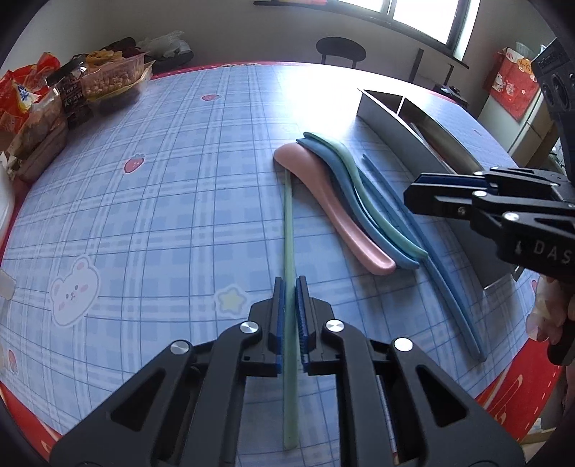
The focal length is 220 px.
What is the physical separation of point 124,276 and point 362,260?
16.3 cm

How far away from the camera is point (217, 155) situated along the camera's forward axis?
19.3cm

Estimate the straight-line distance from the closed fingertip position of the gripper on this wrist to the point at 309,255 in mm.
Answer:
27

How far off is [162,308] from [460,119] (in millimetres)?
685

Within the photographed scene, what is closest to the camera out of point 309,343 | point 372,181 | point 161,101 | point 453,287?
point 309,343

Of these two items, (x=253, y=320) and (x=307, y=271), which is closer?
(x=253, y=320)

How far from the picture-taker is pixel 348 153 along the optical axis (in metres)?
0.17

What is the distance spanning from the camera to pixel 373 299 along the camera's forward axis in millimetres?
131

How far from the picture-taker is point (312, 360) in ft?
0.22

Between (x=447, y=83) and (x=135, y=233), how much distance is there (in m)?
1.97

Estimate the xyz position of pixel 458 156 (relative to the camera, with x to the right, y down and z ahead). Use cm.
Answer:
(21.5, -9.3, 20.7)

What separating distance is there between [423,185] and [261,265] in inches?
4.42

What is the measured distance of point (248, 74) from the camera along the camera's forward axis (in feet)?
1.11

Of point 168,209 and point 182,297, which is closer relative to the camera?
point 182,297

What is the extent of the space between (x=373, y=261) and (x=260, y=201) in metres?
0.09

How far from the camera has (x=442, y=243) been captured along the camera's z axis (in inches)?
6.35

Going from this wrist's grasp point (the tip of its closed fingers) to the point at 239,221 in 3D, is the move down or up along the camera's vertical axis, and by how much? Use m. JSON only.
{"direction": "up", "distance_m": 0.041}

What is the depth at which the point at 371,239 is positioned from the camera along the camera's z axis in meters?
0.15

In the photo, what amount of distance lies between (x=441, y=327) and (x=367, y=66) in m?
1.44

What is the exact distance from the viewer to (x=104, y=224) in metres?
0.14

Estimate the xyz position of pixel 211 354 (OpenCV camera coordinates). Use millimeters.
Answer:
(-26, 42, 64)

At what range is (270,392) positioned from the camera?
0.10 m

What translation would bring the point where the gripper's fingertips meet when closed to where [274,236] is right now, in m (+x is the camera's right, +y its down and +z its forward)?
(-0.009, -0.031, 0.020)

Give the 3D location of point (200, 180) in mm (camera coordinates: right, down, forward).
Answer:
(-73, -43, 174)

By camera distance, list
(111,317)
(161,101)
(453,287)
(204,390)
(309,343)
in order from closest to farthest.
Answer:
(204,390)
(309,343)
(111,317)
(453,287)
(161,101)

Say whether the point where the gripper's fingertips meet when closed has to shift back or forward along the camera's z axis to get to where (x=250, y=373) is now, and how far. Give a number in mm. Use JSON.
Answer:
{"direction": "back", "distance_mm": 64}
